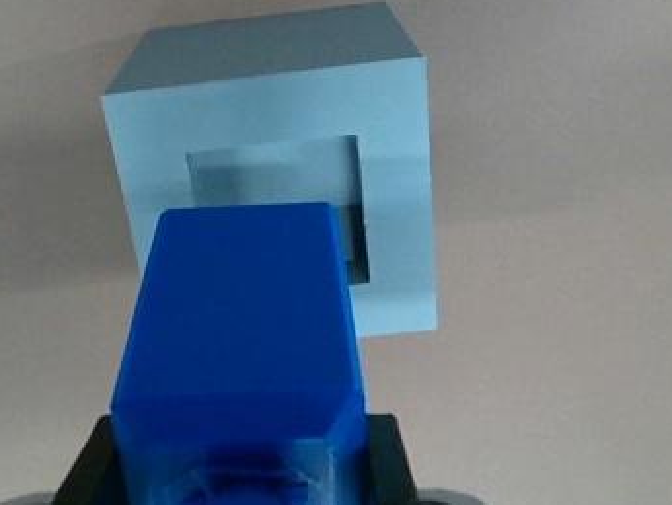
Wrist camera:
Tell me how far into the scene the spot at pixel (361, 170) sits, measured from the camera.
21.7 centimetres
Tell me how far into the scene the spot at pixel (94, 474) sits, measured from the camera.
12.7 centimetres
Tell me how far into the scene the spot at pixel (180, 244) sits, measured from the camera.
17.7 centimetres
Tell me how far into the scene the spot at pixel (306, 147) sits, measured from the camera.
22.1 centimetres
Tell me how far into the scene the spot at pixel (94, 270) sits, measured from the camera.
31.7 centimetres
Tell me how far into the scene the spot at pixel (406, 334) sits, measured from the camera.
34.5 centimetres
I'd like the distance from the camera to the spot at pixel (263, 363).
14.2 centimetres
